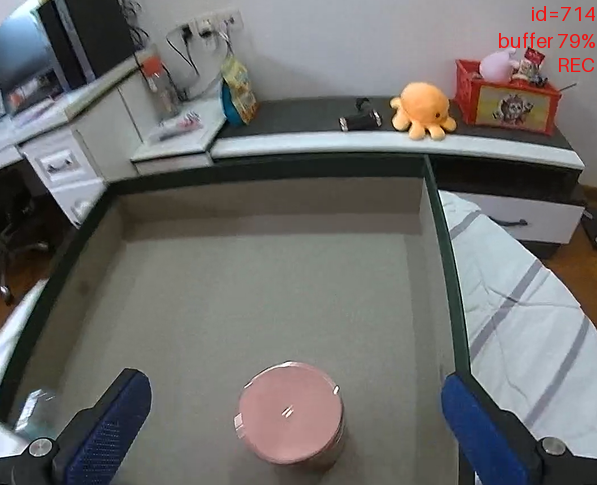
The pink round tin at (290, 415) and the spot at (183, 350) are 11.6 cm apart.
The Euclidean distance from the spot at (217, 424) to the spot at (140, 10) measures 141.8 cm.
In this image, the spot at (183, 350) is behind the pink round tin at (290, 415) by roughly 8.8 cm.
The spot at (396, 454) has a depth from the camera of 15.5 cm.
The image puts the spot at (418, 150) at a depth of 90.1 cm.
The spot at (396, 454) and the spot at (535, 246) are 117.9 cm apart.
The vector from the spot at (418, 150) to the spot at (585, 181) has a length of 101.4 cm.
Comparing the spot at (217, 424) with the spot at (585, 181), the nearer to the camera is the spot at (217, 424).
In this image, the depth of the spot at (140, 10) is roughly 101.5 cm.
